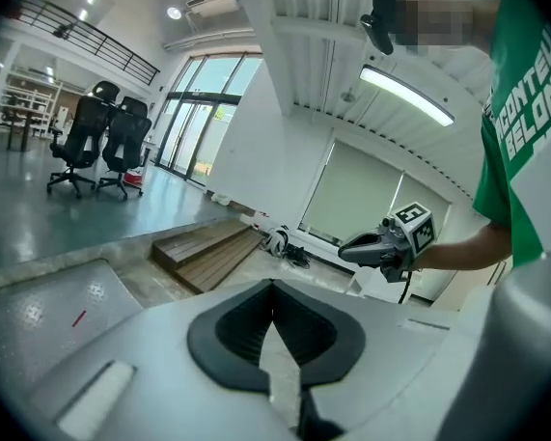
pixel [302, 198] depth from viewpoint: 2.98 m
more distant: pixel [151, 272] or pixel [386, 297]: Pixel [386, 297]
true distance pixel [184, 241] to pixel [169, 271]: 0.37 m
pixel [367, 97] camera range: 1.55 m
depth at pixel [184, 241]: 1.39 m
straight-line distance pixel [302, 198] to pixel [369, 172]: 1.60 m
